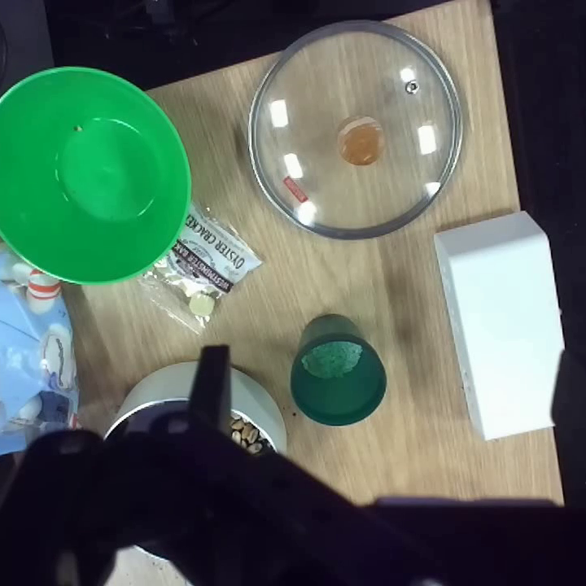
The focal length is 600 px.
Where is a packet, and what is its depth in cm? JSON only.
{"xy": [211, 259], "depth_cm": 51.1}
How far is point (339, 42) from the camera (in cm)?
47.0
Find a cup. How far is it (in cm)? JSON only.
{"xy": [338, 377], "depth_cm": 55.5}
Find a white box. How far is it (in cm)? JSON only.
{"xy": [493, 251], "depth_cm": 46.6}
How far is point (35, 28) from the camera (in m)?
1.06
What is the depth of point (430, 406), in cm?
58.3
